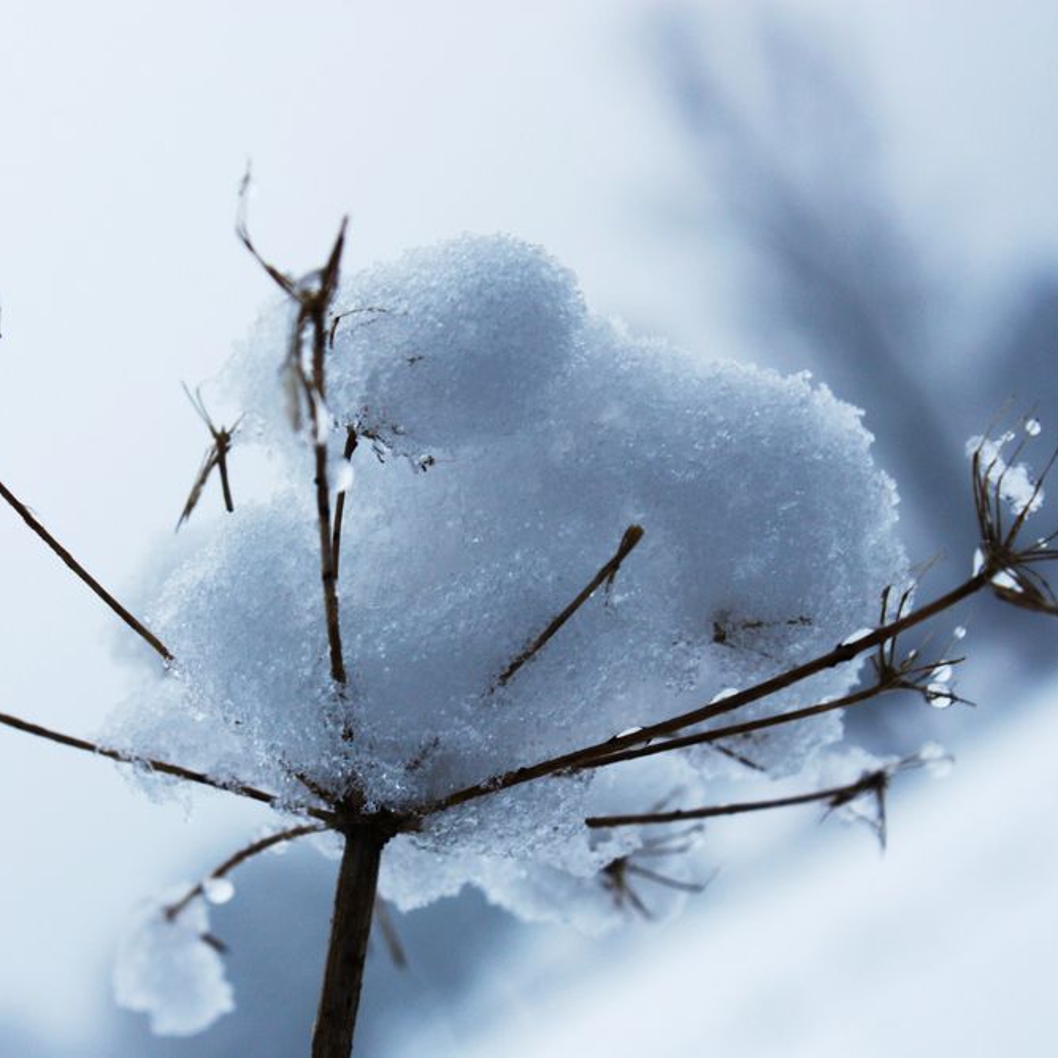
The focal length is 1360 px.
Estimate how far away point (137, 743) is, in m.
0.10
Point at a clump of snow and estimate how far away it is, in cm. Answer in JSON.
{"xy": [502, 560], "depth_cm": 10.4}
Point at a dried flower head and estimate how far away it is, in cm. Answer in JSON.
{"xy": [1012, 516], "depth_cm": 11.2}
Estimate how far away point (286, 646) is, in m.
0.10
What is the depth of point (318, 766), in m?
0.10
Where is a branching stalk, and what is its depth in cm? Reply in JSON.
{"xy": [719, 705], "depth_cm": 9.8}
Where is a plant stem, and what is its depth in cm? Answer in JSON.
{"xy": [13, 720], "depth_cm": 9.7}
